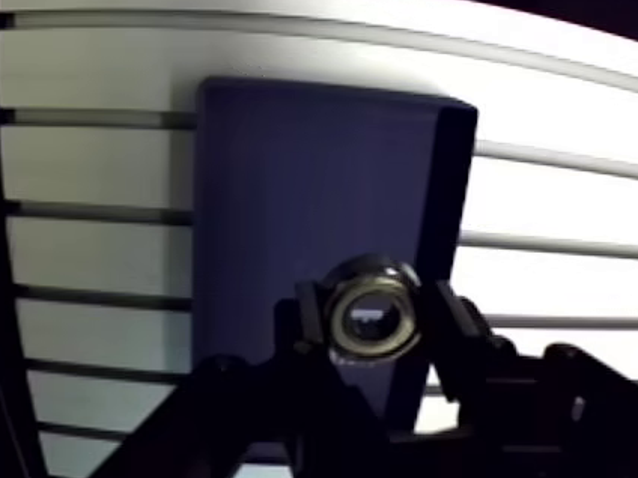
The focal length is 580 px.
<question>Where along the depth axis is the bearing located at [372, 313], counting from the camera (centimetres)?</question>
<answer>Looks like 18.4 centimetres.</answer>
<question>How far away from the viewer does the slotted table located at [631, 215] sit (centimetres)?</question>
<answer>Approximately 31.2 centimetres.</answer>
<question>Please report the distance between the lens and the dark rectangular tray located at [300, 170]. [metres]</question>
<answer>0.278 metres or so.</answer>
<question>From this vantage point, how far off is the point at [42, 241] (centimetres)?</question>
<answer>Approximately 28.5 centimetres.</answer>
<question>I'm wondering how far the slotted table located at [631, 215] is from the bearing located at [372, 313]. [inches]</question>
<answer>I'd say 8.6 inches.</answer>
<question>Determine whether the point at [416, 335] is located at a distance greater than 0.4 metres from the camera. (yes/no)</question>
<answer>no</answer>
